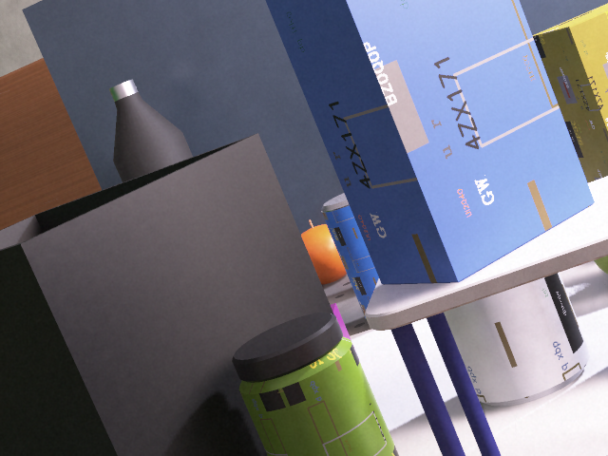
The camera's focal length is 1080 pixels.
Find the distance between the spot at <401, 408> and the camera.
About 768 mm

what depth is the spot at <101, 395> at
About 613 mm

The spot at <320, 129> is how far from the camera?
About 513 mm

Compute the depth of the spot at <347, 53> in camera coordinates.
About 469 mm

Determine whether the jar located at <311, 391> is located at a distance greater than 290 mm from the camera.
Yes

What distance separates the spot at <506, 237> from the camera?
About 486 mm

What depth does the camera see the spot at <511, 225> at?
About 487 mm

